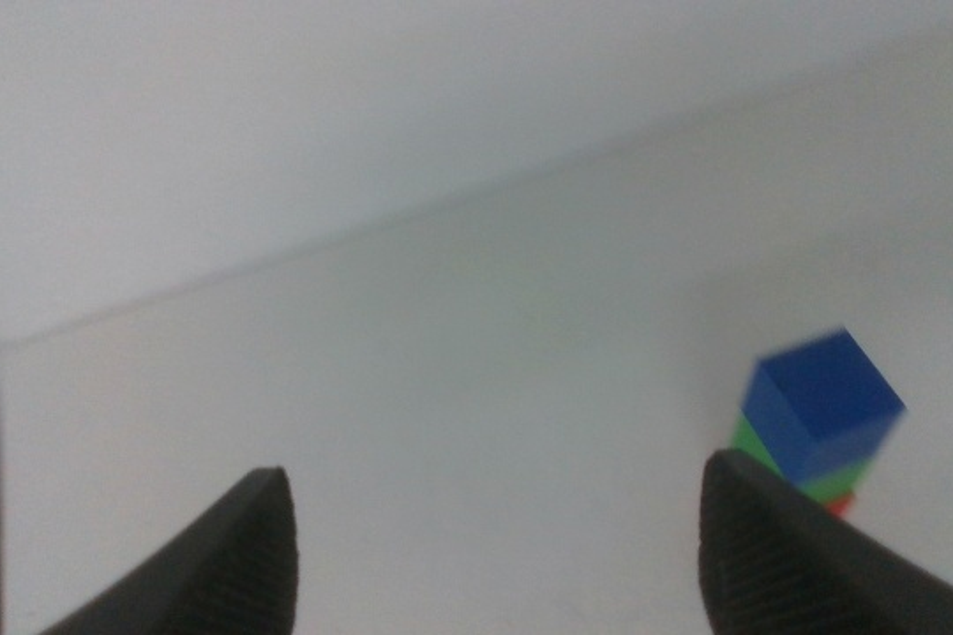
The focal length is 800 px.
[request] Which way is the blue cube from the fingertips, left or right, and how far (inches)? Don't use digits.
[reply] Right by six inches
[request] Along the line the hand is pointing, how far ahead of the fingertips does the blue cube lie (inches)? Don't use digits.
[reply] Nine inches
